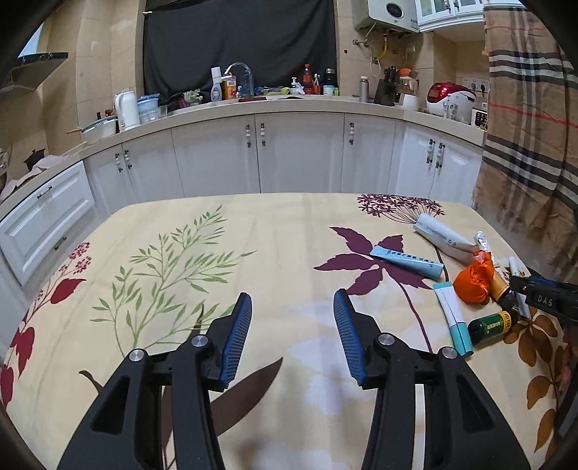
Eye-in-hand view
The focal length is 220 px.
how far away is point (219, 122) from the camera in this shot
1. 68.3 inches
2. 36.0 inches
2

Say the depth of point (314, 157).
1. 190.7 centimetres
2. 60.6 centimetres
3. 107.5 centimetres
3

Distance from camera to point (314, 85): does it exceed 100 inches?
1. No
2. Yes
1

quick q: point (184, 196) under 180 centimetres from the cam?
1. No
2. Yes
2

